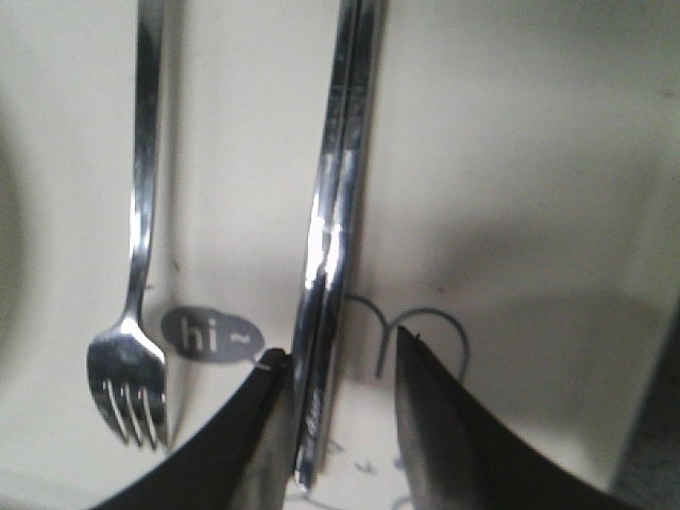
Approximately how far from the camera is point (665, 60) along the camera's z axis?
4.61 inches

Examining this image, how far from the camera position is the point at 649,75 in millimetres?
119

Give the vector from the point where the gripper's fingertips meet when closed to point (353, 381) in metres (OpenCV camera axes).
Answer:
(0.002, 0.008, 0.033)

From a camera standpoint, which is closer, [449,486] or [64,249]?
[449,486]

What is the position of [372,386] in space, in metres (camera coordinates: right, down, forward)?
(0.010, 0.041, 0.148)

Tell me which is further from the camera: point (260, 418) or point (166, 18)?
point (166, 18)

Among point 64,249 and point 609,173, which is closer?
point 609,173

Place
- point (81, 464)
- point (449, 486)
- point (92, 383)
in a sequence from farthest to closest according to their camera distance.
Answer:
1. point (81, 464)
2. point (92, 383)
3. point (449, 486)

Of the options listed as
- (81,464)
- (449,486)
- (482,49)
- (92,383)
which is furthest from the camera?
(81,464)

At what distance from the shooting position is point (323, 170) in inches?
5.42

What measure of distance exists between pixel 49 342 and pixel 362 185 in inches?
4.35

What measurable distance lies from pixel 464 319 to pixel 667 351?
50 millimetres

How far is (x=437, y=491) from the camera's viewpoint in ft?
0.263

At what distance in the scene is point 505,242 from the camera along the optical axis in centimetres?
13.3

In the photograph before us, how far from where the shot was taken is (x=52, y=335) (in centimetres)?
16.4

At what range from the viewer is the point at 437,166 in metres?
0.132

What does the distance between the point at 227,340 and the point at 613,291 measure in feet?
0.342

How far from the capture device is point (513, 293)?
13.5cm

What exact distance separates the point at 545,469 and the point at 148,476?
0.052 meters

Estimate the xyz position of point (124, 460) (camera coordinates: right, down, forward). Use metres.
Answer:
(-0.068, 0.070, 0.169)

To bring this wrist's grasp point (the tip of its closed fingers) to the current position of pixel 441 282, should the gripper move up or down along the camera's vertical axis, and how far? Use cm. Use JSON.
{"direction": "up", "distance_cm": 2.2}

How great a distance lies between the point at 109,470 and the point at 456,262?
0.425ft

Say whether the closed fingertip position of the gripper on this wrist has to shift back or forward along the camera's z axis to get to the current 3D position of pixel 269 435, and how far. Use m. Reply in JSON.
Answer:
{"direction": "back", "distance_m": 0.031}

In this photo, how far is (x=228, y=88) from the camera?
0.138 meters

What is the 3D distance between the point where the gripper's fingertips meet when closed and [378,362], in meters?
0.031

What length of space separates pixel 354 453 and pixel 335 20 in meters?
0.119

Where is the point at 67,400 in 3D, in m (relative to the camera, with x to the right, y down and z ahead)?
(-0.086, 0.050, 0.168)
